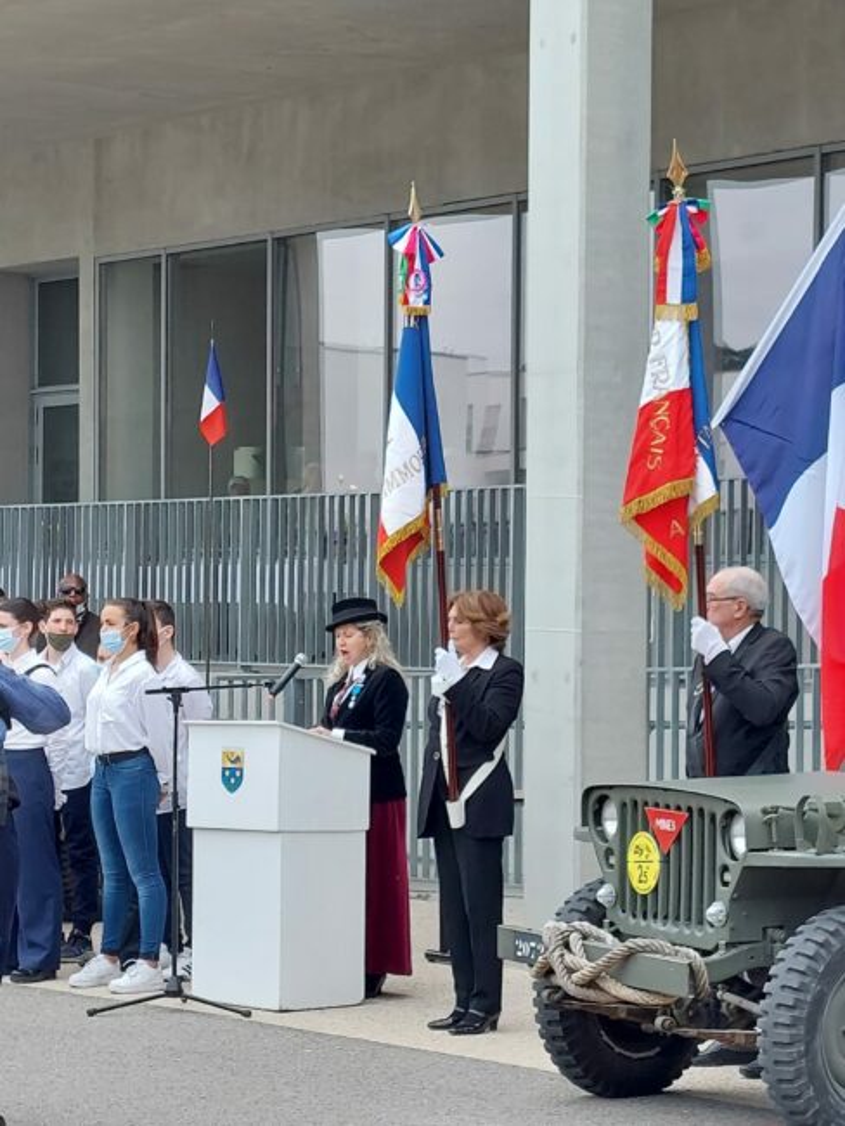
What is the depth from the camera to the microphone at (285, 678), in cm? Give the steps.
Edge pixels: (306, 655), (270, 696)
Physical size across the line of sight ≈ 25.3 cm
Apparent size = √((306 − 270)² + (696 − 655)²) = 55 px
Focal length ≈ 2270 px
Distance from the camera = focal length × physical size ÷ apparent size = 2270 × 25.3 ÷ 55 = 1044.2 cm
